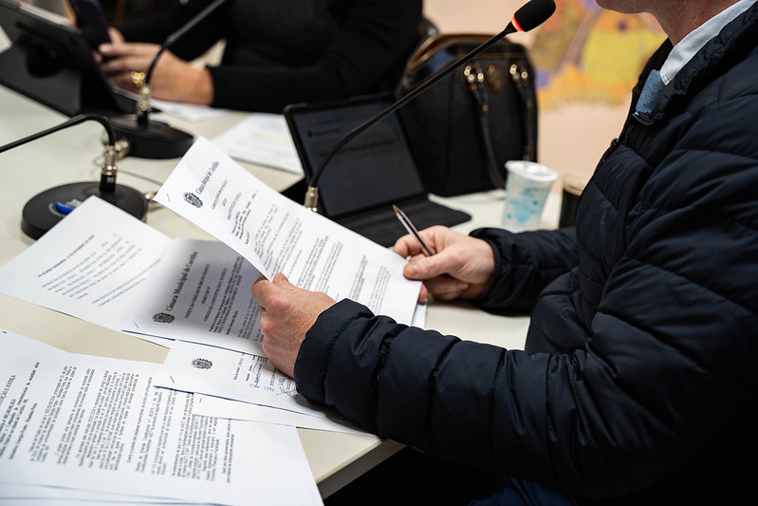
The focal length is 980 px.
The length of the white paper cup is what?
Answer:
About 3.4 inches.
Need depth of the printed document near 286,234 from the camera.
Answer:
37.2 inches, roughly.
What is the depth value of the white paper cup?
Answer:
That's 46.6 inches.
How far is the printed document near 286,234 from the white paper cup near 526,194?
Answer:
Straight line: 14.2 inches.
